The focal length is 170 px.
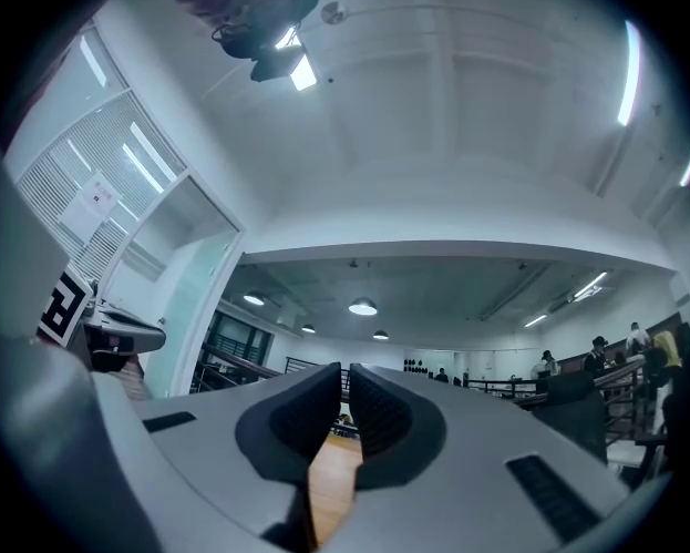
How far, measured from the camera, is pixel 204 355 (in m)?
4.344

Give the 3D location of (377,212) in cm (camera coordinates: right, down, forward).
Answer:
(34.4, -69.3, 172.2)

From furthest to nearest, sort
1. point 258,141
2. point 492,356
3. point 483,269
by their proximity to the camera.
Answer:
point 492,356, point 483,269, point 258,141

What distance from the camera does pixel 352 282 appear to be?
481.7cm

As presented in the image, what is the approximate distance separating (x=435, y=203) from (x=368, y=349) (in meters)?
6.357

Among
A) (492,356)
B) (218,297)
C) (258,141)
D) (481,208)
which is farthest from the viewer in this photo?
(492,356)

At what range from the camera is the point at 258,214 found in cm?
222.5

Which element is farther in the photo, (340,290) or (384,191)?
(340,290)

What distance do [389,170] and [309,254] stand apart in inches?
65.17

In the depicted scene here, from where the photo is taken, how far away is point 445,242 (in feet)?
4.291

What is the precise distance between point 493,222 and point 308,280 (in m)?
4.779

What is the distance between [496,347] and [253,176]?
9.007m

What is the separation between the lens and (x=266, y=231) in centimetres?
219.9

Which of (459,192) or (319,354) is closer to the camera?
(459,192)

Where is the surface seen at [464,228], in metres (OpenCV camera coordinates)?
(1.079, -0.439, 1.298)

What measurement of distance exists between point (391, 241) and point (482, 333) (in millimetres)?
6957

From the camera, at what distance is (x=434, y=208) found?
1.524 meters

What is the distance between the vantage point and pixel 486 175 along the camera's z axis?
158.5 centimetres

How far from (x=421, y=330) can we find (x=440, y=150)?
6058mm

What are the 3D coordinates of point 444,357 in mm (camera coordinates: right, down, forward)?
(4148, 3343, 5911)

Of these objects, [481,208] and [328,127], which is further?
[328,127]

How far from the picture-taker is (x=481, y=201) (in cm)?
140.9

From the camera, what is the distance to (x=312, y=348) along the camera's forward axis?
23.527 ft
